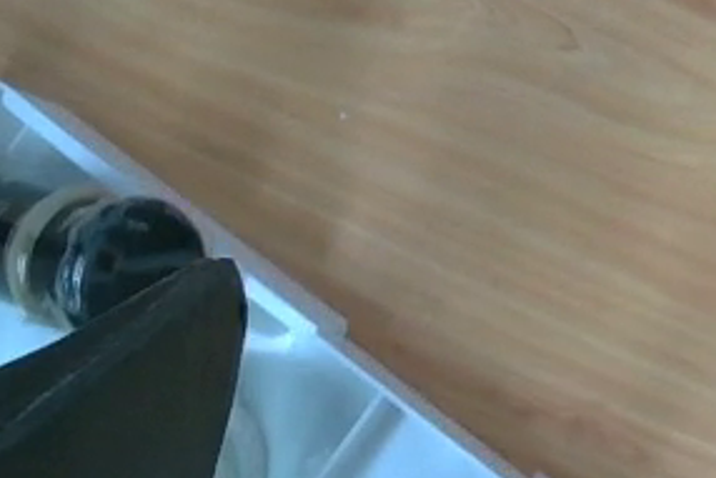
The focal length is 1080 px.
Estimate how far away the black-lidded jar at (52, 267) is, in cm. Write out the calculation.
Physical size ≈ 3.7 cm
Edge pixels: (46, 322), (62, 188)
Size in the image = √((62 - 46)² + (322 - 188)²) = 135 px
Depth = focal length · physical size / size in the image = 1080 · 3.7 / 135 = 29.6 cm
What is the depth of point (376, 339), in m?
0.350
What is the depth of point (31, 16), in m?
0.373
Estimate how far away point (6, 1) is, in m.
0.374
